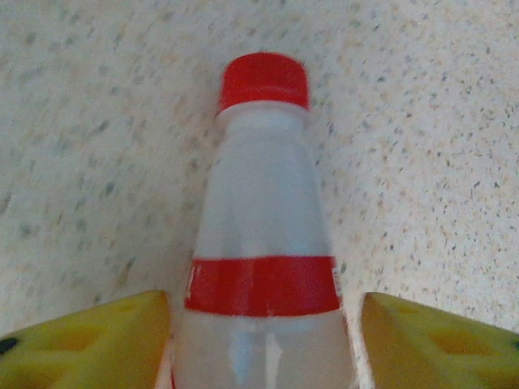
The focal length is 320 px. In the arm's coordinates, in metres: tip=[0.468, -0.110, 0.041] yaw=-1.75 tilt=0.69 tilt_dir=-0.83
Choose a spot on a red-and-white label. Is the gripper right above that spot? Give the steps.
Red-and-white label: pixel (284, 285)
Where the gripper would land: (263, 309)
Gap right in the image ~ -0.002 m
Gap up in the image ~ 0.011 m
Image right, in the arm's axes = (cos(yaw), sin(yaw)) = (cos(-1.75), sin(-1.75)) = (-0.178, -0.984)
Image up, in the arm's axes = (-sin(yaw), cos(yaw)) = (0.984, -0.178)
Move = gap right * image right + gap up * image up = -0.002 * (-0.178, -0.984) + 0.011 * (0.984, -0.178) = (0.011, 0.000) m
Target = tip + move = (0.468, -0.110) + (0.011, 0.000) = (0.479, -0.110) m
Length of the move = sqrt(0.011**2 + 0.000**2) = 0.011 m
Lined up (within 0.02 m)? 0.011 < 0.02, so yes
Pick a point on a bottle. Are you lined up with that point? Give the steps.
Bottle: pixel (263, 324)
Where the gripper would land: (263, 309)
Gap right in the image ~ -0.007 m
Gap up in the image ~ 0.002 m
Image right, in the arm's axes = (cos(yaw), sin(yaw)) = (cos(-1.75), sin(-1.75)) = (-0.178, -0.984)
Image up, in the arm's axes = (-sin(yaw), cos(yaw)) = (0.984, -0.178)
Move = gap right * image right + gap up * image up = -0.007 * (-0.178, -0.984) + 0.002 * (0.984, -0.178) = (0.003, 0.007) m
Target = tip + move = (0.468, -0.110) + (0.003, 0.007) = (0.471, -0.103) m
Length of the move = sqrt(0.003**2 + 0.007**2) = 0.008 m
Lined up (within 0.02 m)? 0.008 < 0.02, so yes
